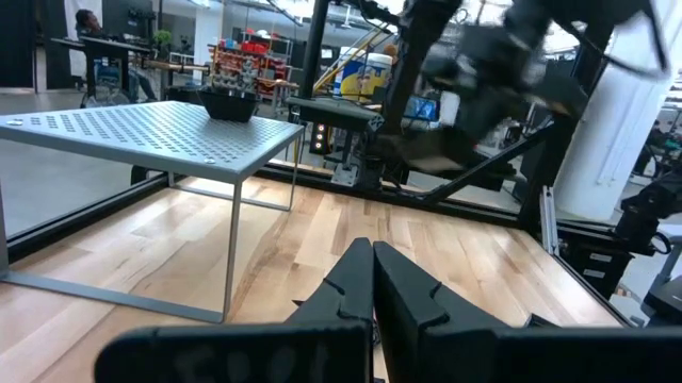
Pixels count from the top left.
What distance separates the surface at column 269, row 302 from the camera, in inches?

13.4 in

Depth of the surface at column 353, row 64 from the viewer, in inches?

39.6 in

Quick one: the surface at column 283, row 162 or the surface at column 540, row 260, which is farther out from the camera?

the surface at column 283, row 162

Say which is nearer to the lens: the surface at column 293, row 330 or the surface at column 59, row 231.

the surface at column 293, row 330

So how far away from us is the surface at column 406, row 333 in this picture, in inches?

2.7 in

Calculate the distance from the surface at column 353, row 64 to the surface at column 293, row 330. (Unit: inches)

41.2 in

